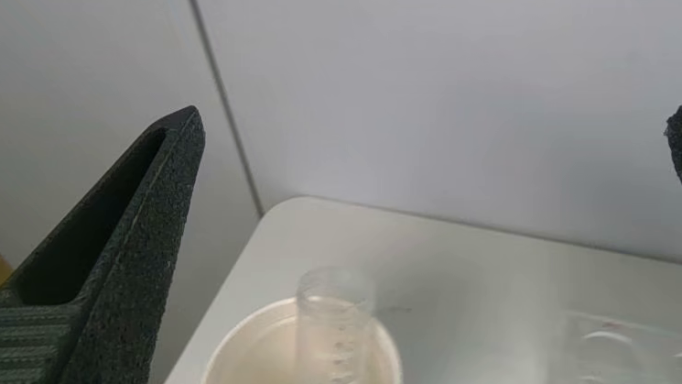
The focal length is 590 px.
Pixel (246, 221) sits 53.4cm from the camera.
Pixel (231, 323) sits 39.4cm from the camera.
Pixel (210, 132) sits 45.4cm from the camera.
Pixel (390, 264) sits 41.1cm from the camera.
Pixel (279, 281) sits 41.2cm from the camera.
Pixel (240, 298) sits 40.7cm from the camera.
